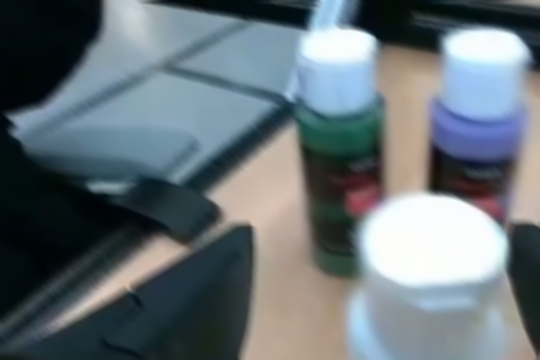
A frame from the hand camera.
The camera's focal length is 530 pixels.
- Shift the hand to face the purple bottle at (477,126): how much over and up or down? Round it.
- Adjust 4 centimeters to the right and 0 centimeters up.
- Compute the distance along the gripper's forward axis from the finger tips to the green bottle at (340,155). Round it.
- That'd be 8 centimeters.
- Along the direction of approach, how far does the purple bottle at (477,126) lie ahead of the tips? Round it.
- 7 centimeters along the approach axis.
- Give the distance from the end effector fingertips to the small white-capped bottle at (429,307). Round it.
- Estimated at 2 centimeters.
